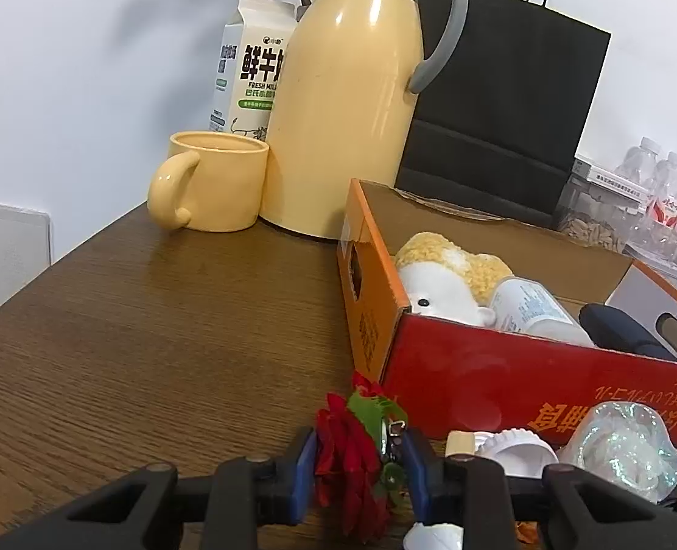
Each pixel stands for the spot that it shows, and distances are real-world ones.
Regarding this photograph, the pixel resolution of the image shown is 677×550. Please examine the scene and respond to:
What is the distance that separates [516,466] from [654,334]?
30.9 cm

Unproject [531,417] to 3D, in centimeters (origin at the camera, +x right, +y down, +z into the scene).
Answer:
(10.0, 7.2, 21.3)

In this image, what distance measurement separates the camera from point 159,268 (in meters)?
0.323

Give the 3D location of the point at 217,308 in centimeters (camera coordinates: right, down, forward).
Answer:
(-8.0, 2.1, 29.1)

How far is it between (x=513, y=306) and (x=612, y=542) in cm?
20.0

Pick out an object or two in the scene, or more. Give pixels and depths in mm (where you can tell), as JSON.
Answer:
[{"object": "worktop", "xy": [121, 346], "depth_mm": 234}, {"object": "red flower clip", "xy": [350, 468]}, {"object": "red box", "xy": [547, 389], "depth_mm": 202}]

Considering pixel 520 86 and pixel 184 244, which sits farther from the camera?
pixel 520 86

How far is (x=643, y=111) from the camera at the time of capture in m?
0.571

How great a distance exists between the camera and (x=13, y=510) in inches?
4.95

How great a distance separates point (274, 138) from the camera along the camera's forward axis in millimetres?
421

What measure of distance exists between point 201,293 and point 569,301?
371 millimetres

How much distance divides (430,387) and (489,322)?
0.258 ft

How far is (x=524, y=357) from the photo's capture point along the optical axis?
0.627ft

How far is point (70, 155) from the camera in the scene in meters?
0.690

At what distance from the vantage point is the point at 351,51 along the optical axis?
0.367 m

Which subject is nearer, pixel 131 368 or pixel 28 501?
pixel 28 501

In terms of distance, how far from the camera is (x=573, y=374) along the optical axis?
0.653 ft

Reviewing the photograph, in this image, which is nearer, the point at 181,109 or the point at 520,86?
the point at 520,86
